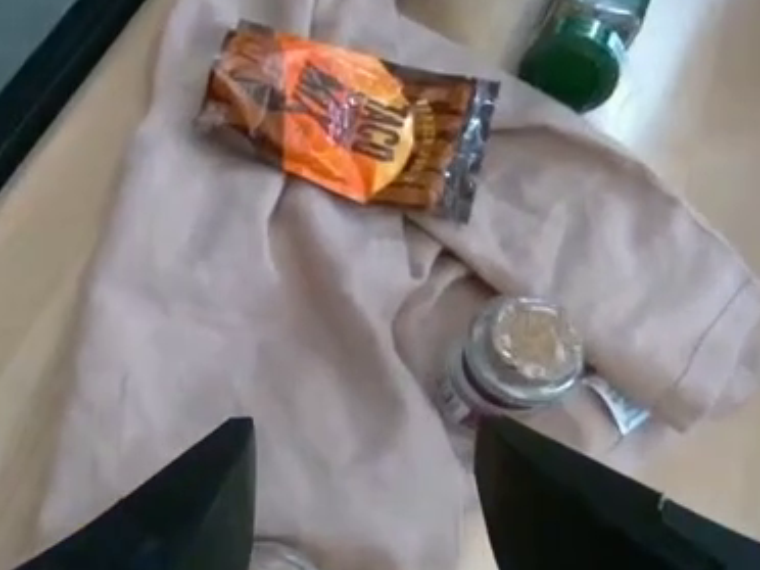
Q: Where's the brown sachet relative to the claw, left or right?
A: right
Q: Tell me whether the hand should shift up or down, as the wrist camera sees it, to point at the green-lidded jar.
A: up
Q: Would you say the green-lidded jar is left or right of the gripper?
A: right
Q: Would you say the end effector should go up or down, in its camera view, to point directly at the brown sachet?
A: up
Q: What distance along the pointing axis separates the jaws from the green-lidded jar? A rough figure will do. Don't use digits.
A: nine inches
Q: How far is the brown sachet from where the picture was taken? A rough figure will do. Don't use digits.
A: eleven inches
